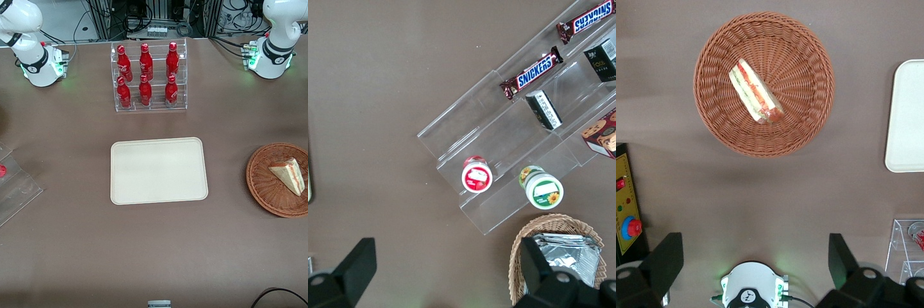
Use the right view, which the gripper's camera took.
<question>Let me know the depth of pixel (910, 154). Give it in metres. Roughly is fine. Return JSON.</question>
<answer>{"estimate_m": 0.61}</answer>
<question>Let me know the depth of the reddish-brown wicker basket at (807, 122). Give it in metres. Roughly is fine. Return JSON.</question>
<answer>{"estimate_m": 0.56}</answer>
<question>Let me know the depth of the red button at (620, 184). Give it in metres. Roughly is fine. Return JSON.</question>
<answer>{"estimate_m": 0.59}</answer>
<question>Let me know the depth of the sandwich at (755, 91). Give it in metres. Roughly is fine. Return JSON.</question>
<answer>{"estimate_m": 0.48}</answer>
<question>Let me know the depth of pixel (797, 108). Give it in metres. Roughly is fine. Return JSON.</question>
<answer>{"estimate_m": 0.57}</answer>
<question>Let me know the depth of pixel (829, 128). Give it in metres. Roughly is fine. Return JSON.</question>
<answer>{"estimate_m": 0.60}</answer>
